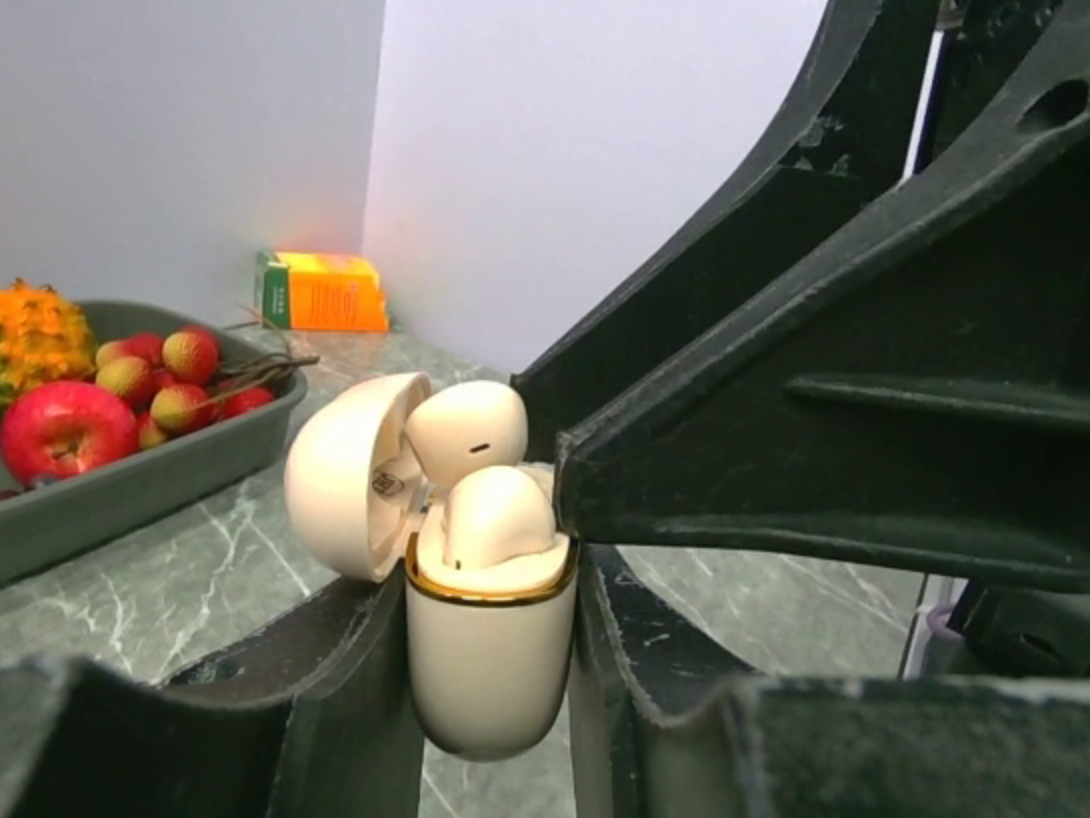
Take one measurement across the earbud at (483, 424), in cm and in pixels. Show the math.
Actual size ≈ 1.8 cm
Edges: (413, 449), (525, 411)
Size in pixels = sqrt((525 - 413)^2 + (449 - 411)^2) = 118 px
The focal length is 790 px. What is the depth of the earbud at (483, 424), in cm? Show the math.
Distance = focal length * actual size / size in pixels = 790 * 1.8 / 118 = 12.1 cm
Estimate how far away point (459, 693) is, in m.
0.070
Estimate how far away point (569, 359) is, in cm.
14.1
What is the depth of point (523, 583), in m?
0.096
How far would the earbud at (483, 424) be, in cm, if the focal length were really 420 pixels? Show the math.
Distance = focal length * actual size / size in pixels = 420 * 1.8 / 118 = 6.4 cm
